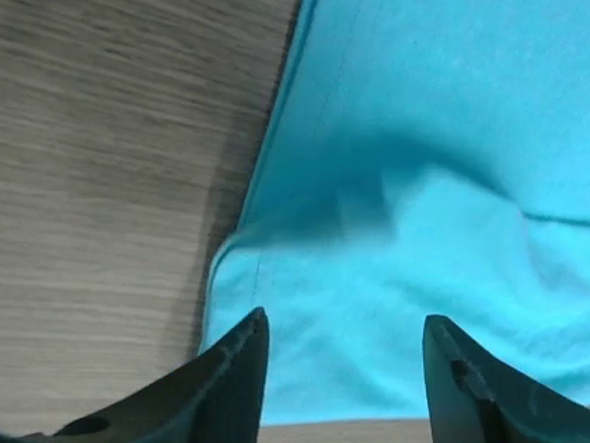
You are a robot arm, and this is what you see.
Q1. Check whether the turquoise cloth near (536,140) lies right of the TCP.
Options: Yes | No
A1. Yes

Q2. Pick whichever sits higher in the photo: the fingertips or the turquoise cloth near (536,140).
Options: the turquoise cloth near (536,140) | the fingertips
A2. the turquoise cloth near (536,140)

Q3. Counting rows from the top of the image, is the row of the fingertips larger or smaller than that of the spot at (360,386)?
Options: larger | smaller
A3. smaller

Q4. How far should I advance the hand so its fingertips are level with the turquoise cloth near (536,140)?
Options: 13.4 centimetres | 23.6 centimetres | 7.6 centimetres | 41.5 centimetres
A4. 7.6 centimetres

